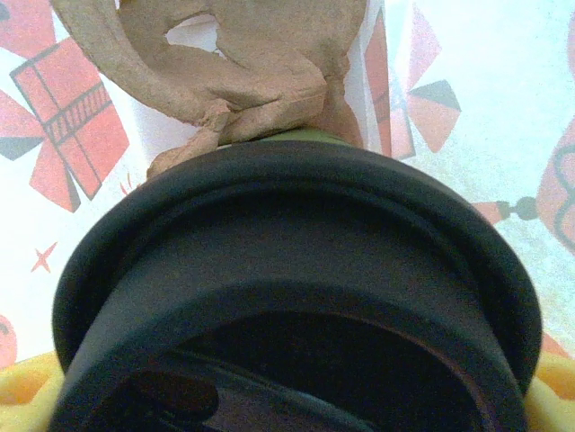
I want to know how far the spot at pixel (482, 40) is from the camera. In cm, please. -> 14.8cm
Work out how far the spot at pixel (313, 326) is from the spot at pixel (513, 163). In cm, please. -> 14.7cm
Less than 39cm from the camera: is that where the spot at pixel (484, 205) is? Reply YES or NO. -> YES
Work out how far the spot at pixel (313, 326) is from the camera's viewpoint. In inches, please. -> 3.1in
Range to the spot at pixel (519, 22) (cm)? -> 14.5cm
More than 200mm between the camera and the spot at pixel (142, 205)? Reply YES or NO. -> NO
